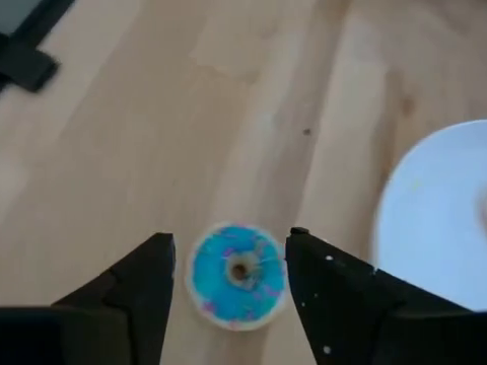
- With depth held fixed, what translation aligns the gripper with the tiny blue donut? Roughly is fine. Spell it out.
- right by zero centimetres, then down by three centimetres
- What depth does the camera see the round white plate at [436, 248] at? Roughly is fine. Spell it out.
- fifteen centimetres
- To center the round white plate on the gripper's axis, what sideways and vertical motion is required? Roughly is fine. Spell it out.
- right by ten centimetres, then down by three centimetres
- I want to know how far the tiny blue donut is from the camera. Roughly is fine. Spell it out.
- fourteen centimetres
